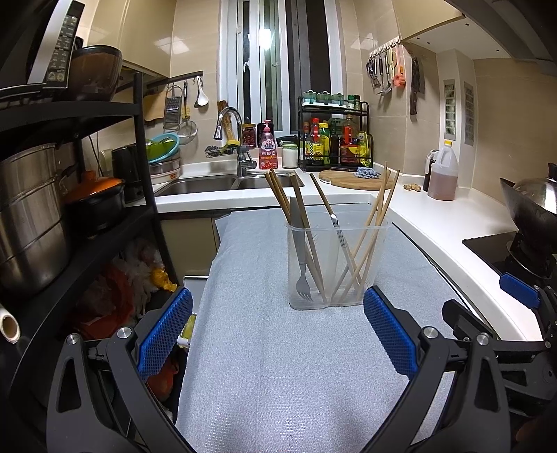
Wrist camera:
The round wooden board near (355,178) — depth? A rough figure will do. The camera is 0.89 m from the round wooden board near (355,178).
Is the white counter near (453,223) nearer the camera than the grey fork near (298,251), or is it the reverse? The grey fork is closest.
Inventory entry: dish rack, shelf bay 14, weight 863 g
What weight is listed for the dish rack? 863 g
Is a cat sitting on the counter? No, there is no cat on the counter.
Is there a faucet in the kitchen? Yes, there is a faucet at the sink below the window.
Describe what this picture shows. A kitchen with a clear container of utensils on a grey surface, a white counter, a sink by the window, and black and blue gripper parts in the foreground.
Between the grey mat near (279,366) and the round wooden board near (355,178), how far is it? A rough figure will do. Around 0.83 m, point to point.
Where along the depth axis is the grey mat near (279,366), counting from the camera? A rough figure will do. Close to 0.24 m.
